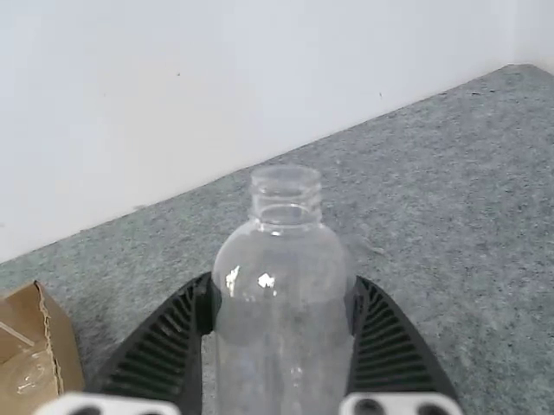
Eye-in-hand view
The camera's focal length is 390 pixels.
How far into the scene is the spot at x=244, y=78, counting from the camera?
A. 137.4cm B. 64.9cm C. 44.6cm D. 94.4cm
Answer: C. 44.6cm
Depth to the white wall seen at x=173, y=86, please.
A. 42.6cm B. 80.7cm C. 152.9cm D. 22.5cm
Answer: A. 42.6cm
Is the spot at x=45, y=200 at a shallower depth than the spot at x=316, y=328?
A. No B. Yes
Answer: A. No
